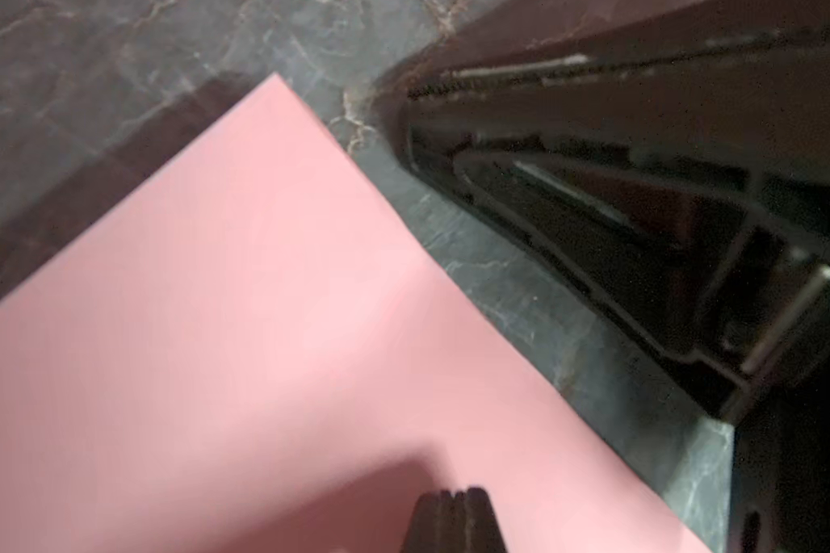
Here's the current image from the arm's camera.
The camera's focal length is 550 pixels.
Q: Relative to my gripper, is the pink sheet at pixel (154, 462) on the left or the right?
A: left
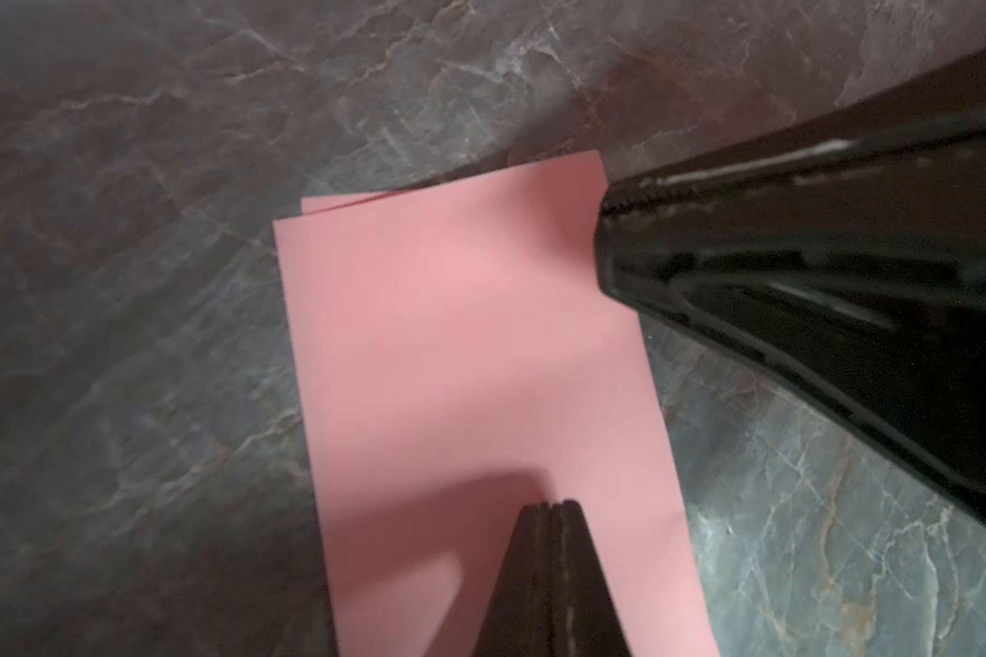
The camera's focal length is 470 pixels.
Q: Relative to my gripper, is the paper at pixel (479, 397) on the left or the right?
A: left
